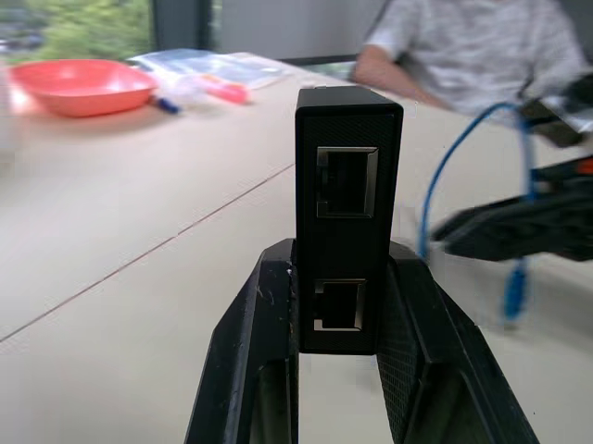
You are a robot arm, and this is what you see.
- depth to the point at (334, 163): 7.4 centimeters
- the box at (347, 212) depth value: 7.7 centimeters
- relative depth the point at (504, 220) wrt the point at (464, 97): -71.8 centimeters
